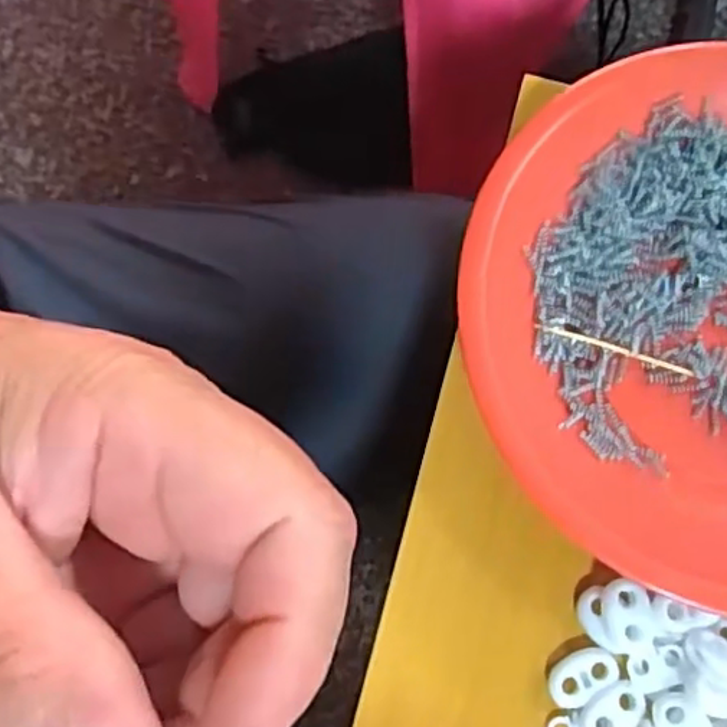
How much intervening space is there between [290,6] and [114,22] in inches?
7.64

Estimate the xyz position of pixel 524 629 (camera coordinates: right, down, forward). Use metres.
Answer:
(0.051, 0.085, 0.254)

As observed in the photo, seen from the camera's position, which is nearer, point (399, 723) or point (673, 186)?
point (399, 723)

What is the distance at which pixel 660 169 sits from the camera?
0.290 metres

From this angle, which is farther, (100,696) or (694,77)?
(694,77)

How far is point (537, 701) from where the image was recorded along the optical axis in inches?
9.63

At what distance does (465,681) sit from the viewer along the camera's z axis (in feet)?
0.815

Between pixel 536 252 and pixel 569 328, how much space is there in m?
0.029

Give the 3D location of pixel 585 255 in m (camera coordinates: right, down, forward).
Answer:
(0.077, -0.037, 0.283)

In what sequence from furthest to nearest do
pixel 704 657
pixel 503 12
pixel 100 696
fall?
pixel 503 12 → pixel 704 657 → pixel 100 696

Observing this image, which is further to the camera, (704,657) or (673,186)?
(673,186)

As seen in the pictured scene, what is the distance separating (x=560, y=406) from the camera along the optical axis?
26.8cm

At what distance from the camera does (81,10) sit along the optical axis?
100.3 cm

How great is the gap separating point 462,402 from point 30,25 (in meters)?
0.919

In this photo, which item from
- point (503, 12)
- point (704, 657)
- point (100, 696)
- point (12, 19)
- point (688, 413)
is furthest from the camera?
point (12, 19)

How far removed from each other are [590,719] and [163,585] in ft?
0.494

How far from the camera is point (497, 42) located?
63.9cm

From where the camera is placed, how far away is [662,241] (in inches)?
11.26

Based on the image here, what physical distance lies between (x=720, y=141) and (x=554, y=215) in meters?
0.068

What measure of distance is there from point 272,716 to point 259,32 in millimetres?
987

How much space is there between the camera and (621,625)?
24.1 cm

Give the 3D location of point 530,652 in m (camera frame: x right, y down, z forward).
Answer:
(0.053, 0.091, 0.251)

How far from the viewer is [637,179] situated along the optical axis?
0.289 metres
